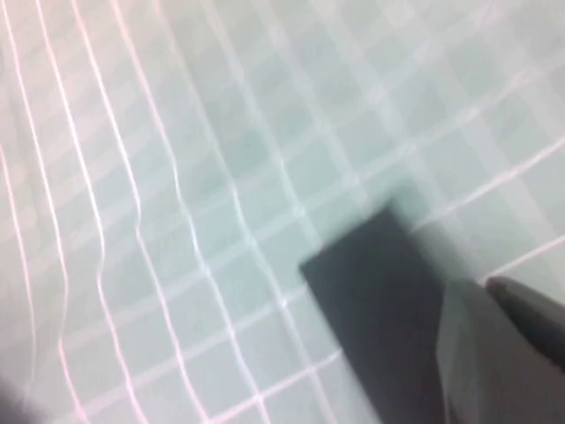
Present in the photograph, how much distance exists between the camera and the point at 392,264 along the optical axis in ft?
1.055

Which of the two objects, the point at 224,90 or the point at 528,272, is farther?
the point at 224,90

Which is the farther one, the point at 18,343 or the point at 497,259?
the point at 18,343

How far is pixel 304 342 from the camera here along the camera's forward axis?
0.338 meters

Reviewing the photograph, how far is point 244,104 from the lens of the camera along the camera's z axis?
0.405 meters

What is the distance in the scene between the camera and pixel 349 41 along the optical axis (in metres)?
0.386

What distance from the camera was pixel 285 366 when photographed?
0.338 metres

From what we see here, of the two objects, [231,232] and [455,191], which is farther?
[231,232]

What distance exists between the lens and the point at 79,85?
0.480m

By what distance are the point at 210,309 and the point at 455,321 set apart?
27.9cm

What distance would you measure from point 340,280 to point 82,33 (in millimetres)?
349

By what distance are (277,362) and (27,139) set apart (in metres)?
0.312

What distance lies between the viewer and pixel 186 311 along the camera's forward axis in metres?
0.374

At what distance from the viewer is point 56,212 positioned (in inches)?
17.48

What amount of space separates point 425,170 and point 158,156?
0.674 ft

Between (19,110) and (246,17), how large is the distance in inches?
9.15

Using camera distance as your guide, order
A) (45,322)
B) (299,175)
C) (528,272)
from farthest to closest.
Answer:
1. (45,322)
2. (299,175)
3. (528,272)

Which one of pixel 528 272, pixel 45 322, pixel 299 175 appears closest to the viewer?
pixel 528 272

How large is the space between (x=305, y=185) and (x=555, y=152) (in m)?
0.153

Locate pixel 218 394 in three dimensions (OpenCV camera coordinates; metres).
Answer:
(-0.040, 0.111, 0.349)

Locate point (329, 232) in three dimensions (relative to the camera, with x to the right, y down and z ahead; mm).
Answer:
(32, 6, 352)

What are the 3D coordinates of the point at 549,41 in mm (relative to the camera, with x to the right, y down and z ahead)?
(166, -113, 334)

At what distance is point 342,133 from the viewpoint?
0.368 m
